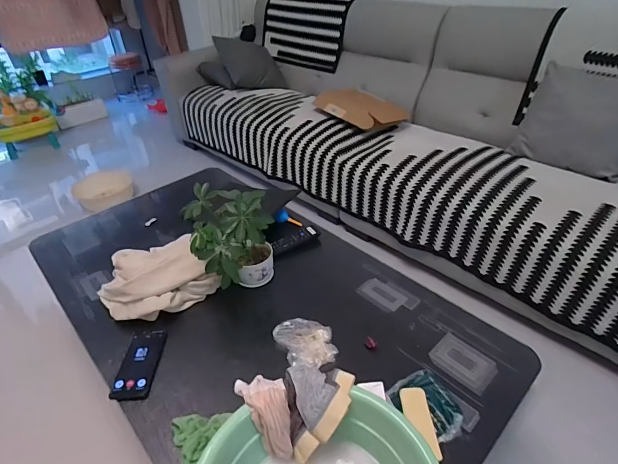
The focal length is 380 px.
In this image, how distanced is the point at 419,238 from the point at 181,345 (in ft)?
3.29

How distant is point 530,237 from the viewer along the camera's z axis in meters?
1.24

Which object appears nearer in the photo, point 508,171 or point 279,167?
point 508,171

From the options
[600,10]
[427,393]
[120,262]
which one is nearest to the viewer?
[427,393]

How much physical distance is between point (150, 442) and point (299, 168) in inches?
54.57

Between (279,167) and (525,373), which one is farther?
(279,167)

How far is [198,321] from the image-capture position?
917 mm

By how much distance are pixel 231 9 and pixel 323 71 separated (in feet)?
2.81

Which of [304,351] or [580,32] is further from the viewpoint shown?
[580,32]

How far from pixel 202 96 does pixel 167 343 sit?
6.159ft

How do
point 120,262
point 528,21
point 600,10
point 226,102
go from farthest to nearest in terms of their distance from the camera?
point 226,102, point 528,21, point 600,10, point 120,262

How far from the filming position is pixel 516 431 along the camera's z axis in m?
1.60

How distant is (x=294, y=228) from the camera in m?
1.16

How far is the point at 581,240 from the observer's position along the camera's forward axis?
1169mm

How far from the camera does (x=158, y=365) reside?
81.8 centimetres

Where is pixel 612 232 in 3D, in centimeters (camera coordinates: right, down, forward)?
(91.9, 0.1, 115.6)

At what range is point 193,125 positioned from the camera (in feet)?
7.98

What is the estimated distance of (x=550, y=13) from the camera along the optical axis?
1408 millimetres

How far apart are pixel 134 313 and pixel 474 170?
49.47 inches

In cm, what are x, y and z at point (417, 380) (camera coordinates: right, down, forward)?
(21.3, 29.1, 75.0)

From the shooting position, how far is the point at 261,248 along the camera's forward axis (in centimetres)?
101.8

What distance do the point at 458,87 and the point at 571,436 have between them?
4.952ft

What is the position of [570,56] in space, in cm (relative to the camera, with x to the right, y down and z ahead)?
(98.9, -66.3, 144.3)
